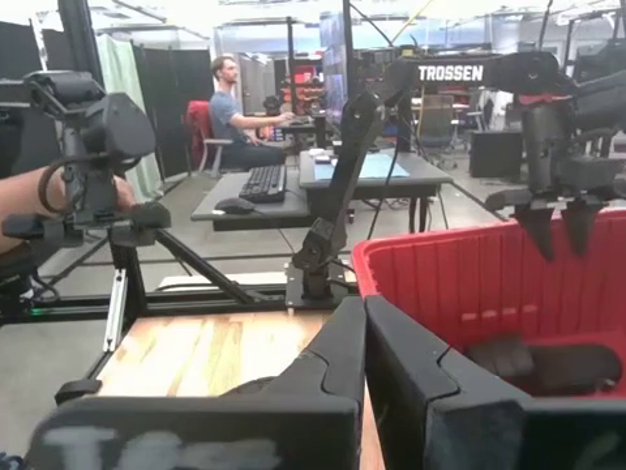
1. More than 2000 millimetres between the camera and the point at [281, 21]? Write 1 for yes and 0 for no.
1
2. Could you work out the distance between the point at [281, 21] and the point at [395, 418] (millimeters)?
5265 millimetres
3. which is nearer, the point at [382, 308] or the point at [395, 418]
The point at [395, 418]
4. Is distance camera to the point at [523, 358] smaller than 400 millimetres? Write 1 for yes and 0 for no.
0
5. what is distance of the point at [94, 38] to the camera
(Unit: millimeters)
708 millimetres
